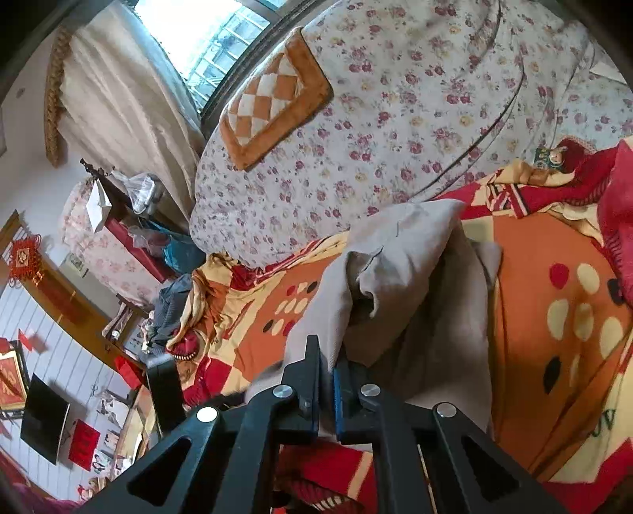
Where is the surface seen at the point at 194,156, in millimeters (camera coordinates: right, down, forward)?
(-553, -555, 887)

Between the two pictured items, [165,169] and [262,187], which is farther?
[165,169]

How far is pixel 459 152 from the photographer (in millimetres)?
351

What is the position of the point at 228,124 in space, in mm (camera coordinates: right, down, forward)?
(-284, -495, 618)

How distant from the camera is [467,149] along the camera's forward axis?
33.7 centimetres

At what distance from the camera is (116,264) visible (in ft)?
4.497

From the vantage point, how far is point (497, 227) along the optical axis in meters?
0.262

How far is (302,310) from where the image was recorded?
45.0 cm

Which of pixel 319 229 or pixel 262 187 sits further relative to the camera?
pixel 262 187

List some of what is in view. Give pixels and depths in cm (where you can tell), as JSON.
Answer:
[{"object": "floral quilt", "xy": [396, 119], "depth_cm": 40.7}, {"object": "grey garment", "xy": [400, 277]}]

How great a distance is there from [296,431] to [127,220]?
1656 millimetres

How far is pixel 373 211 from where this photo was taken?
20.29 inches

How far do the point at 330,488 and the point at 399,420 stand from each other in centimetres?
21.7

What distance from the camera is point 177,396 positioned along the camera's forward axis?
6.46 inches

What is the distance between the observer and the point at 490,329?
0.188 metres

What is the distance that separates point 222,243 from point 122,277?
123.8 cm

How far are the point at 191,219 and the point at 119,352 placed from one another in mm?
1185
